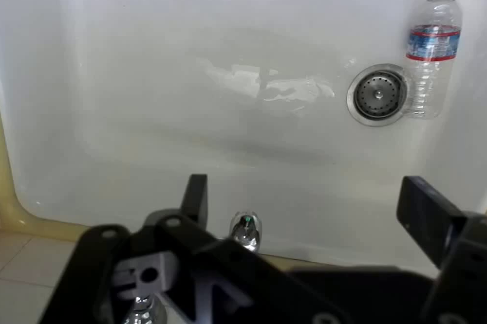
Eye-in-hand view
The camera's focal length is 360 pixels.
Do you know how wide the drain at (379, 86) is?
Just about 9.6 centimetres.

